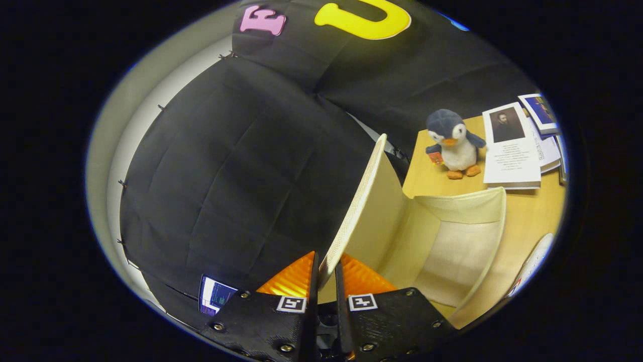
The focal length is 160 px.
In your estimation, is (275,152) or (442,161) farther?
(275,152)

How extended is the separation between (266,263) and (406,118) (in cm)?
114.2

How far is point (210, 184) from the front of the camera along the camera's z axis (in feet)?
2.114

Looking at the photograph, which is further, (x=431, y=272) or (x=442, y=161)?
(x=442, y=161)

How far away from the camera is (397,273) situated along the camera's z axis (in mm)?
265

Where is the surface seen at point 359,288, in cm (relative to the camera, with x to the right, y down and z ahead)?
(2.0, 6.9, 7.9)

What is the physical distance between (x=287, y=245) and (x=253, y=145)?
60.9 centimetres

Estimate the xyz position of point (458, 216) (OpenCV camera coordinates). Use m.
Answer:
(0.296, 0.074, 0.276)

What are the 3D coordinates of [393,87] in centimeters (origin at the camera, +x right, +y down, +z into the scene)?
(29.8, -51.0, 56.2)

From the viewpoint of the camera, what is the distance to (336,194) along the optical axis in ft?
3.003

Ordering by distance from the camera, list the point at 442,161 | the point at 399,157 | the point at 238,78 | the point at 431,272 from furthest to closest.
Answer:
the point at 399,157 → the point at 238,78 → the point at 442,161 → the point at 431,272

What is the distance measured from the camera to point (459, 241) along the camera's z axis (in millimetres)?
276

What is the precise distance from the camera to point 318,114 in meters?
0.842

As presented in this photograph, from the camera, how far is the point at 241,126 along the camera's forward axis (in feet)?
2.297

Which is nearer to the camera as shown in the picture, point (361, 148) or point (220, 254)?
point (220, 254)

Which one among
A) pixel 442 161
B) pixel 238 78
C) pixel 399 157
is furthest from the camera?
pixel 399 157

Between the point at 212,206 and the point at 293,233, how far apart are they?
438 millimetres

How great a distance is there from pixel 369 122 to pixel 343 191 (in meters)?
0.518

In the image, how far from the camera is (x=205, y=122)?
60.4cm

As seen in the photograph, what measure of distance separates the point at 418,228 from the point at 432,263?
0.142 meters

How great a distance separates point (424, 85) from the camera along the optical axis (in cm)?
44.9

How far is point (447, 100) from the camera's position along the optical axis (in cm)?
44.3

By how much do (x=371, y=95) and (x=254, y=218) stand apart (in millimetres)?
907
